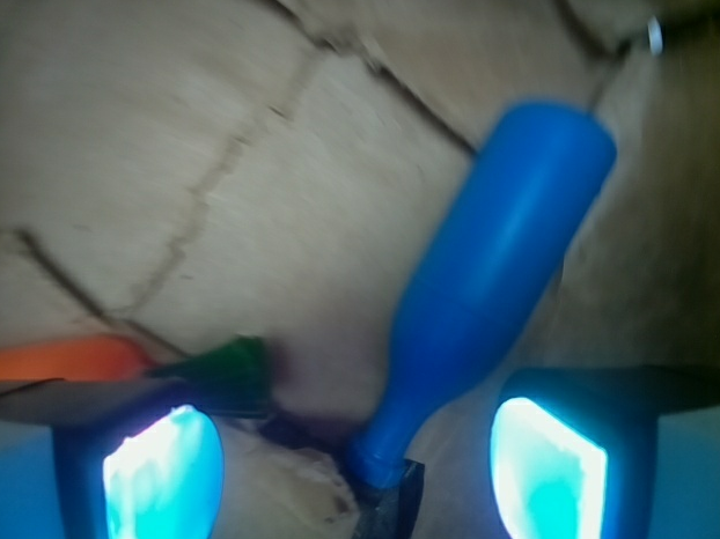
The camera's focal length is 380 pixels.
the blue bottle located at (494, 278) depth (from camera): 0.095 m
the surface at (168, 179) depth (from camera): 0.108 m
the surface at (416, 278) depth (from camera): 0.106 m
the surface at (85, 229) depth (from camera): 0.105 m
the surface at (226, 193) depth (from camera): 0.111 m
the surface at (308, 330) depth (from camera): 0.117 m
measured depth of the surface at (233, 110): 0.111 m
